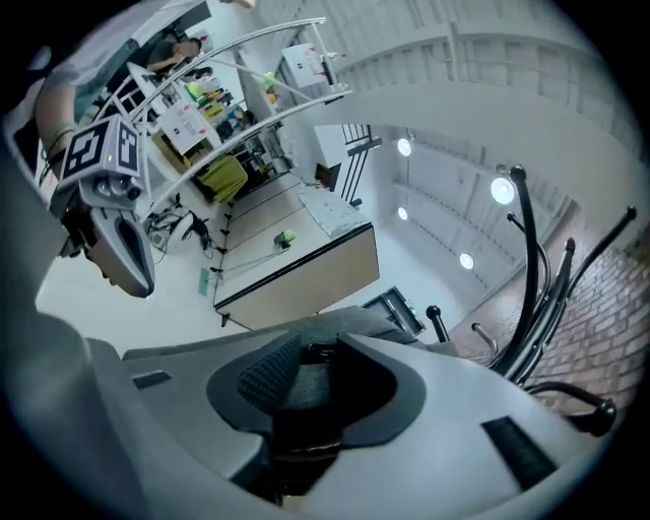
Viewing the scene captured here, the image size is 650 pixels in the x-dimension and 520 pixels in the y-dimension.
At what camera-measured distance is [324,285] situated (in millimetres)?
1597

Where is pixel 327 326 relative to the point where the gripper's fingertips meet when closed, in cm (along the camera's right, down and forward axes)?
(1.2, 0.3, 1.4)

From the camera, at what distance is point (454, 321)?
11.057ft

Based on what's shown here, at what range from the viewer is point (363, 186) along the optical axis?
15.556ft

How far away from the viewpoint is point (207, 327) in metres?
1.170

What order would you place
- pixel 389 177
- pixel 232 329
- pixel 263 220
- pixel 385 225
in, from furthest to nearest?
1. pixel 385 225
2. pixel 389 177
3. pixel 263 220
4. pixel 232 329

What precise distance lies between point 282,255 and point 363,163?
12.431 ft

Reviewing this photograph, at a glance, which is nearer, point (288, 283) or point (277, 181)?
point (288, 283)

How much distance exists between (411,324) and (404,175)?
16.457 ft

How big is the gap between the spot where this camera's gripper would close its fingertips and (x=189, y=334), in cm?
146.4

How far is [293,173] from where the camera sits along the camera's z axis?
10.218ft

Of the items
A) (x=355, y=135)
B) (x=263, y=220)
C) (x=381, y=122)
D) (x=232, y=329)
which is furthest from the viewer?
(x=355, y=135)

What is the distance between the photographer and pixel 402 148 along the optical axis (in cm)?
382.9

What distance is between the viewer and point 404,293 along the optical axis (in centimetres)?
448.3

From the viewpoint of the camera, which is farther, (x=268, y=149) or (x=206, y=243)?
(x=268, y=149)

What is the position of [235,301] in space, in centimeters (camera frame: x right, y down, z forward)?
(-83.3, 41.5, 134.5)

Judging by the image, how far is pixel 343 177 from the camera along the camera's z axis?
12.835ft

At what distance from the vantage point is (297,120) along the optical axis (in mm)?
2912

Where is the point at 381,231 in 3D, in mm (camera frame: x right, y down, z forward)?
(2392, -1087, 5882)

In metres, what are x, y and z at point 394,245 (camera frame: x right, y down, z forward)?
(2.735, -0.484, 5.441)

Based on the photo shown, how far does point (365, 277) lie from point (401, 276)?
375.2 centimetres

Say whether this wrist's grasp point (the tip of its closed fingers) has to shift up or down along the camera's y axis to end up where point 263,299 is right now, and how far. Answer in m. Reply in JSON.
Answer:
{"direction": "down", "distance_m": 0.350}

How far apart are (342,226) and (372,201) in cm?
460.7

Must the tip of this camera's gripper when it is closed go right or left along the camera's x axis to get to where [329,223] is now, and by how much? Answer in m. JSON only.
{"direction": "right", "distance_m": 0.086}

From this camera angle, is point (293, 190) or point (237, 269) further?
point (293, 190)

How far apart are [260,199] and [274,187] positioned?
0.414 metres

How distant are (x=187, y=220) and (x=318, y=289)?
1.408 metres
